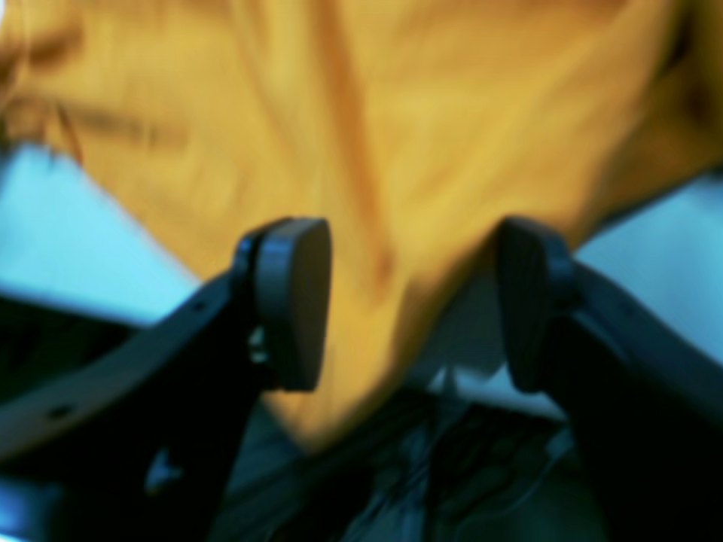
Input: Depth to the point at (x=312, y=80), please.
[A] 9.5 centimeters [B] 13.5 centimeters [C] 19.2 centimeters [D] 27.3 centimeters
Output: C
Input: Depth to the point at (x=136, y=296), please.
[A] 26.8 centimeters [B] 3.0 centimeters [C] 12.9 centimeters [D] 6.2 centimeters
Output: A
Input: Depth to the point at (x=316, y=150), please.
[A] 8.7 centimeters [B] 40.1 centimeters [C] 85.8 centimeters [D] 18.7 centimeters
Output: D
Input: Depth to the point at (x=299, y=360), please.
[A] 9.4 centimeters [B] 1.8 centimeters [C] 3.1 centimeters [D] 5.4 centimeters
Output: A
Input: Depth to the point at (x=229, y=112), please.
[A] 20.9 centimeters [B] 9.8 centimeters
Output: A
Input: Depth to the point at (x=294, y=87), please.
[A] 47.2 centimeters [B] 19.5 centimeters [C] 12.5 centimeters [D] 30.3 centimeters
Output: B
